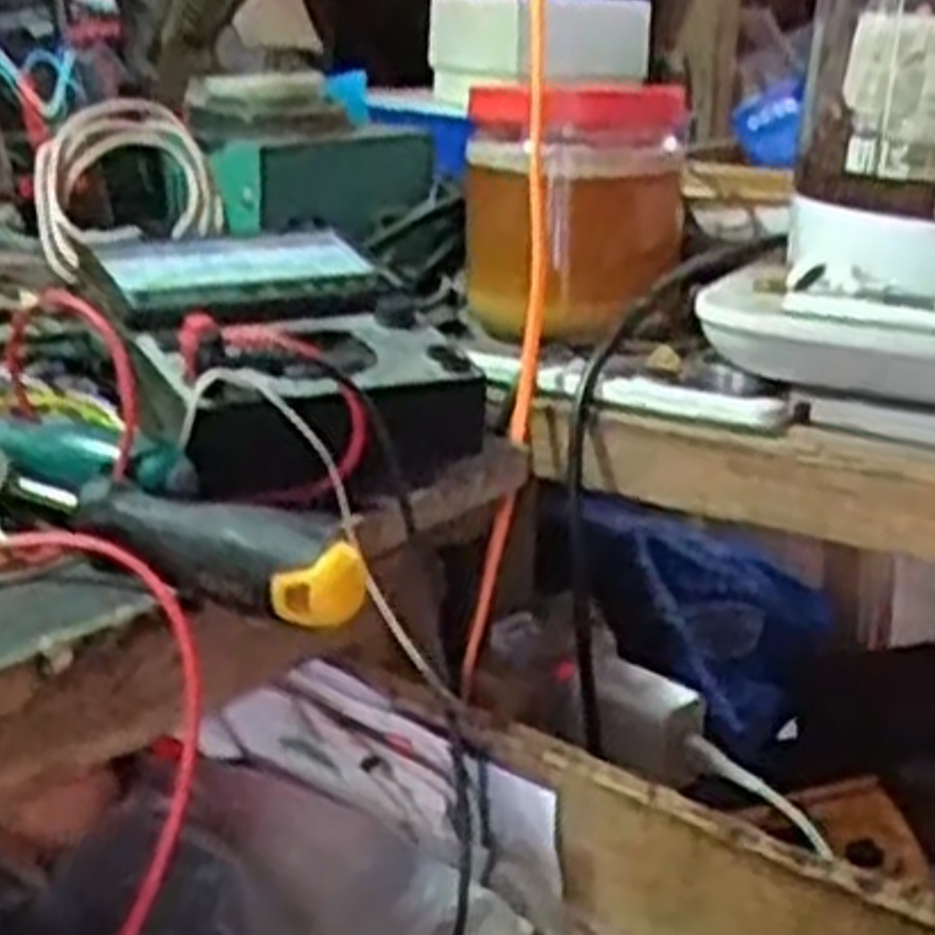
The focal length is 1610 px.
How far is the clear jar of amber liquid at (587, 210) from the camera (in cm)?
67.2
